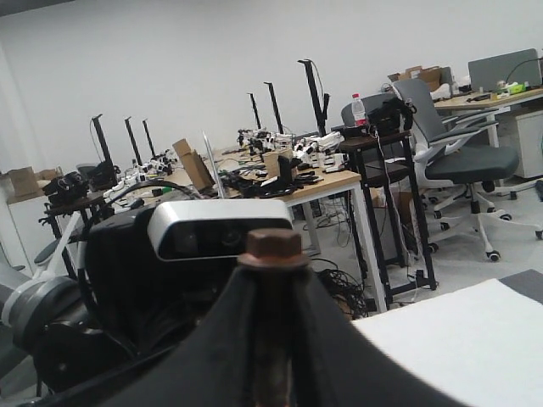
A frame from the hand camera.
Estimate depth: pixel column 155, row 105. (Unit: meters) About 4.45 m.
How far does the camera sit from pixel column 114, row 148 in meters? About 4.50 m.
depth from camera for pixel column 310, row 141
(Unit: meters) About 2.09 m.
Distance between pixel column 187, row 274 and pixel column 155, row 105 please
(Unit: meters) About 4.48 m.
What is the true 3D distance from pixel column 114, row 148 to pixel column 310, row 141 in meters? About 3.06 m.
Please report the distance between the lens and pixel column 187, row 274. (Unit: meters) About 0.23 m.
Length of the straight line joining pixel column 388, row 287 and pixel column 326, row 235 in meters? About 1.16 m.
